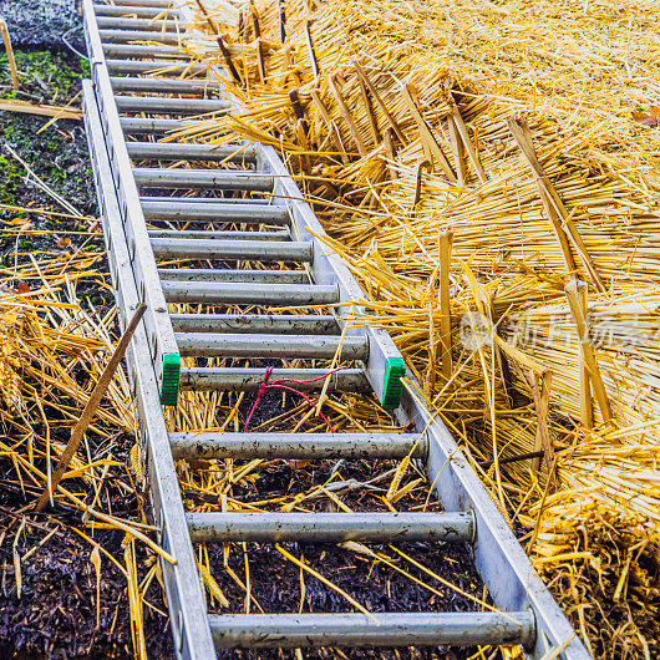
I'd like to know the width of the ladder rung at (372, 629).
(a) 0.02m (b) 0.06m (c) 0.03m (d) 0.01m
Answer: (c)
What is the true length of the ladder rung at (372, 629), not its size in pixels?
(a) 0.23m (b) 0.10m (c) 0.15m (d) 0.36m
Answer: (d)
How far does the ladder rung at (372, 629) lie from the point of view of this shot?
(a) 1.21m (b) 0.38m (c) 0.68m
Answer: (a)
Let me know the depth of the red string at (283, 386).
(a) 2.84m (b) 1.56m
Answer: (b)
